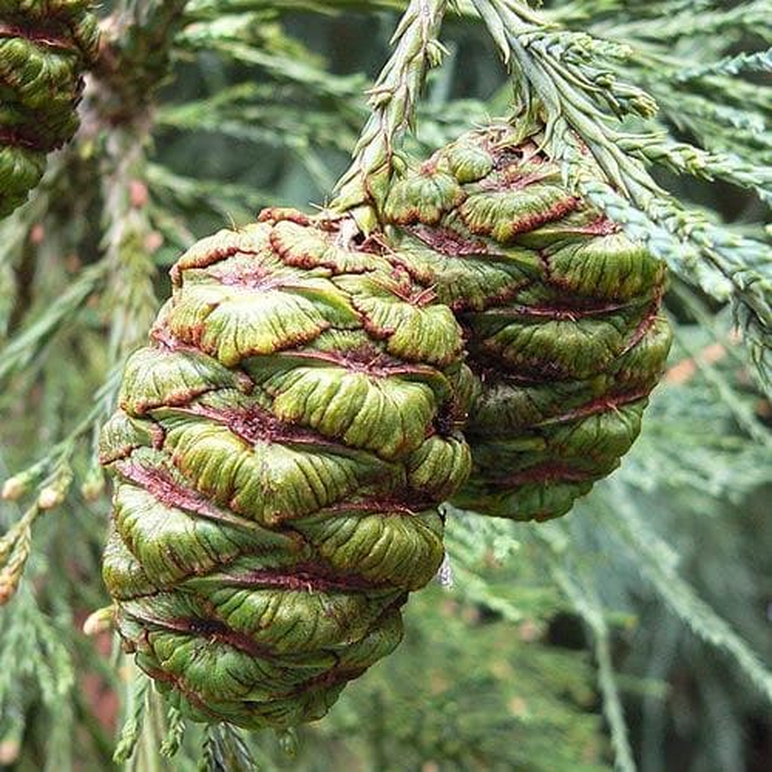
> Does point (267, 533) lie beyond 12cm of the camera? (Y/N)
Y
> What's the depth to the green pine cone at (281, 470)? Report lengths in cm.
19cm
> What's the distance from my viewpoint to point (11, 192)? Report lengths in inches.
9in
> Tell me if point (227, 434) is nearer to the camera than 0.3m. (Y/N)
Y
